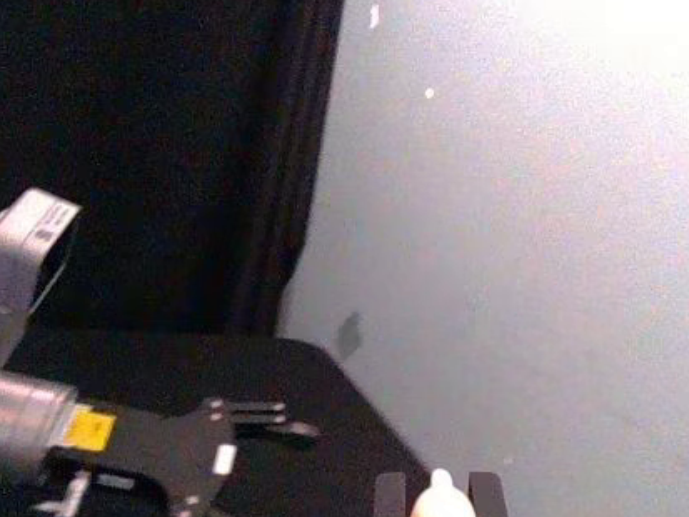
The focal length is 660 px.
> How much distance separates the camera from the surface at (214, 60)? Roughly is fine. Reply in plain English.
It's 944 millimeters away.
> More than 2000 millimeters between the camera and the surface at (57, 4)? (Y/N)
N
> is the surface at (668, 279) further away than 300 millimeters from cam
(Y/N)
Y
